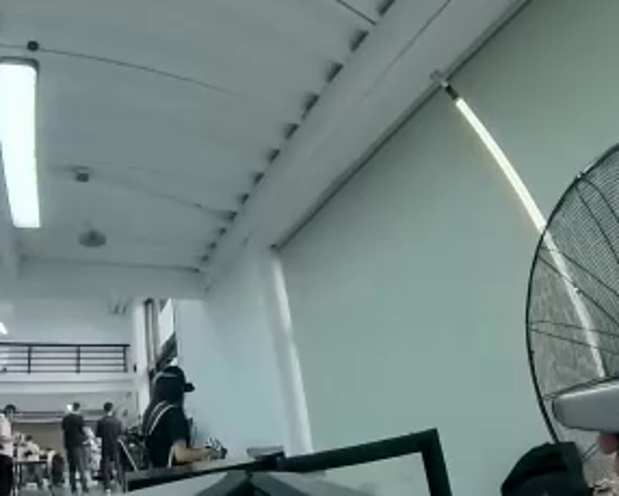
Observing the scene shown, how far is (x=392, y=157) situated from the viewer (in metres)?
2.004

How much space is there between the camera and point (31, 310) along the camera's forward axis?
10.109 feet

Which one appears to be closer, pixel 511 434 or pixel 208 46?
pixel 511 434

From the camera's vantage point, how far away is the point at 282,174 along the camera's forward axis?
2.306 metres

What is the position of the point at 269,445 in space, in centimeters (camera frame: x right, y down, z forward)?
(-24.9, 142.2, 208.0)

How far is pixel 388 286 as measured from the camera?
1.875 meters

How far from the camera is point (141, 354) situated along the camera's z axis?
3.624m

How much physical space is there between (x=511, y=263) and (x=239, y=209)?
2045 millimetres

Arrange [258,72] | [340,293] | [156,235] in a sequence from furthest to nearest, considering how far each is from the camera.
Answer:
[156,235] → [340,293] → [258,72]

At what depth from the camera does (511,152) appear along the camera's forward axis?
145.3 cm

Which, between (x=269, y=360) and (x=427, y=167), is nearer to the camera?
(x=427, y=167)

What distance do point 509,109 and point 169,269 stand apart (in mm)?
3106

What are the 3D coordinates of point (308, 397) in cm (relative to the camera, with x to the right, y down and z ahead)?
(2.0, 105.4, 217.6)

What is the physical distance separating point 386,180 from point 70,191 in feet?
7.023

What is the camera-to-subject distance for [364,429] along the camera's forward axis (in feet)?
5.775

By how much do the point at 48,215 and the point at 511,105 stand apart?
9.964 feet

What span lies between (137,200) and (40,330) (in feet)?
8.845

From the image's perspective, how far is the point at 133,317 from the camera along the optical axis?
3945 mm

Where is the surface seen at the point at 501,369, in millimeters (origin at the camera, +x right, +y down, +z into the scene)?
(861, 491, 1319)

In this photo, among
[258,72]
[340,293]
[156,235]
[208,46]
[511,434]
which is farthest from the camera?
[156,235]

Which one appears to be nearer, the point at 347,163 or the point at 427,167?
the point at 427,167

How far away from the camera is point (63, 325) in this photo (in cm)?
336.1

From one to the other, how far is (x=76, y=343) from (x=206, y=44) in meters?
3.887
